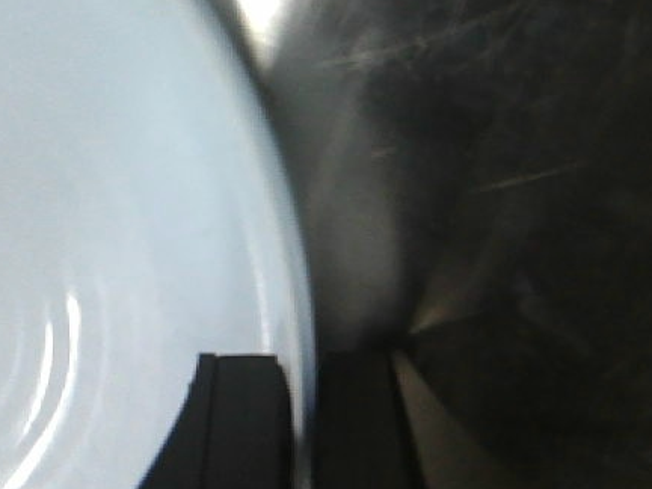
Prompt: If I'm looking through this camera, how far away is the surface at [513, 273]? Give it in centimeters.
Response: approx. 11.1 cm

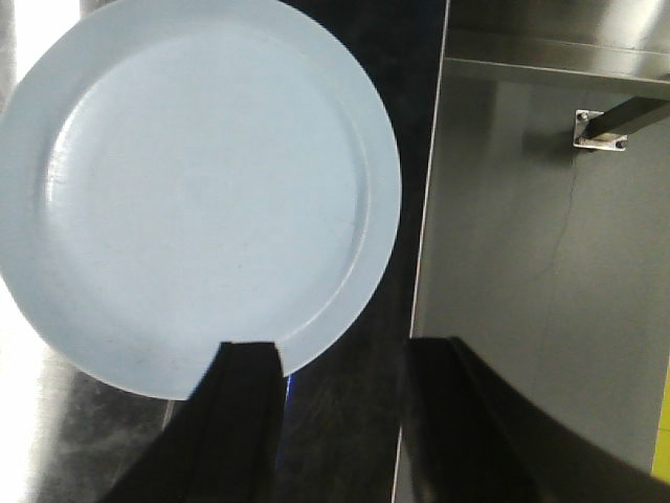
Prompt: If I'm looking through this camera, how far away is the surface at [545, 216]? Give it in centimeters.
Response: approx. 110.6 cm

